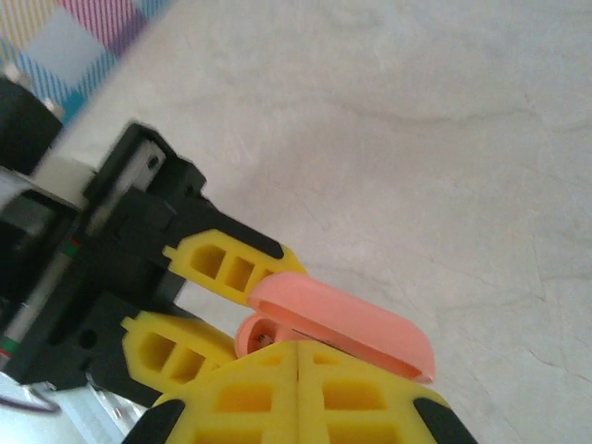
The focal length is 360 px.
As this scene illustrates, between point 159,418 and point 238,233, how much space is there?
0.237ft

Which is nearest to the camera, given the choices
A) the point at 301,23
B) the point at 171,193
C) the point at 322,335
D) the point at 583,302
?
the point at 322,335

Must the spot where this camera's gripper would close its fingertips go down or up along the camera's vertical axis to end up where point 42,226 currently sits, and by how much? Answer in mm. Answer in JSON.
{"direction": "up", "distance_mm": 34}

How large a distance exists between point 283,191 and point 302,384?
0.359 meters

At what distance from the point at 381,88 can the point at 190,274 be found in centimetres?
36.9

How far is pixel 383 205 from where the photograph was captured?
0.382m

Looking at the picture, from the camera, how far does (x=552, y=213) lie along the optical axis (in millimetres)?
333

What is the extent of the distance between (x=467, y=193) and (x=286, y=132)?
214 mm

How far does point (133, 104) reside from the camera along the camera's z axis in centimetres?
53.0

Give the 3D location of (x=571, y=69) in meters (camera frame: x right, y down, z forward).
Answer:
(0.281, -0.154, 0.362)

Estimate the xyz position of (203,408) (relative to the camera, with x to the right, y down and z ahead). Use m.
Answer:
(-0.015, 0.031, 0.061)

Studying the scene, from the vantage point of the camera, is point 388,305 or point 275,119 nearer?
point 388,305

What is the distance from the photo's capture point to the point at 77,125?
1.824ft

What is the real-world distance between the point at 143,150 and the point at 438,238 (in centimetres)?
30.1

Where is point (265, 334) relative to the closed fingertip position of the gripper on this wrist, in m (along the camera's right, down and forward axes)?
(-0.010, 0.002, 0.027)

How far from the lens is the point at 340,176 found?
40.5 cm

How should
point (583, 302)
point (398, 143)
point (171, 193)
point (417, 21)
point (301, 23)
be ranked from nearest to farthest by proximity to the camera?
point (171, 193)
point (583, 302)
point (398, 143)
point (417, 21)
point (301, 23)

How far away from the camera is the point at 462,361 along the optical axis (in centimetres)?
32.3

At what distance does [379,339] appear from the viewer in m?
0.102

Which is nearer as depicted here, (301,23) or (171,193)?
(171,193)

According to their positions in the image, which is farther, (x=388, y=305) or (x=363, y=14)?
(x=363, y=14)

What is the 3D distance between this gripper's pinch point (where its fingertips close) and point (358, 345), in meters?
0.019

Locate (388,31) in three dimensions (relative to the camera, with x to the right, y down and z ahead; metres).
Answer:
(0.118, -0.231, 0.436)

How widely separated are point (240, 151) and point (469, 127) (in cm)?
26.0

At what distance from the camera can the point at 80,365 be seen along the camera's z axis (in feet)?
0.419

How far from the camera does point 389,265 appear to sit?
1.194 feet

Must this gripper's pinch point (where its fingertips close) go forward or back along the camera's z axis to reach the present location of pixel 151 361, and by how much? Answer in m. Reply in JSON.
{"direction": "forward", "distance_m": 0.032}
